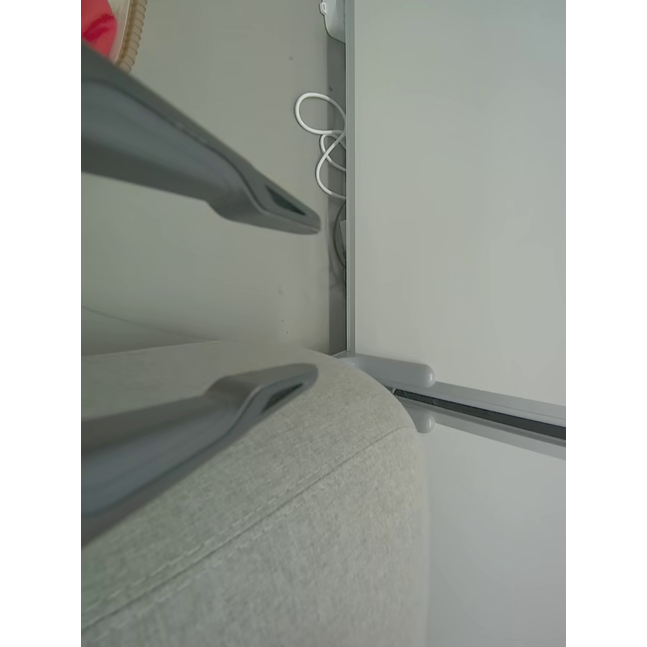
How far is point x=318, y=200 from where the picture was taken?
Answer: 651 millimeters
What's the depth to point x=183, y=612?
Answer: 113 millimeters
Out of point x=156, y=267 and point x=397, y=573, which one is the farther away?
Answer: Point x=156, y=267
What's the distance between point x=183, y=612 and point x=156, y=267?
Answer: 393 millimeters
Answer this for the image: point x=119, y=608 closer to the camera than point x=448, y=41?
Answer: Yes
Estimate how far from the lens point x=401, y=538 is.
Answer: 225 millimeters
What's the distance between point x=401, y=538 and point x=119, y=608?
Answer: 177 millimeters
